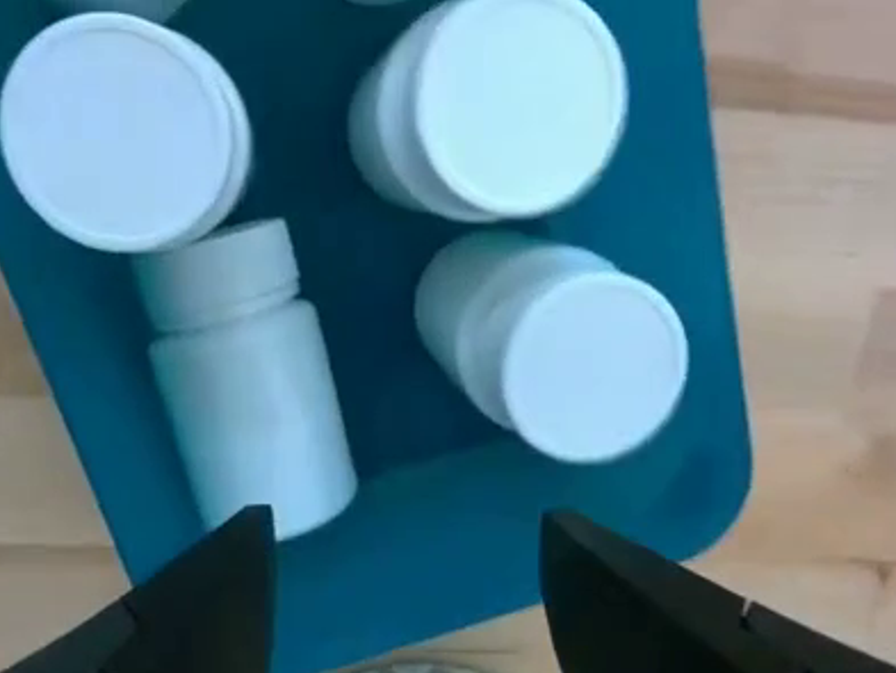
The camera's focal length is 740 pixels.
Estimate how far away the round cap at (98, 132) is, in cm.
11.3
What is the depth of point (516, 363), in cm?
13.4
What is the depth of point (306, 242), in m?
0.19
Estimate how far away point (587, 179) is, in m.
0.12
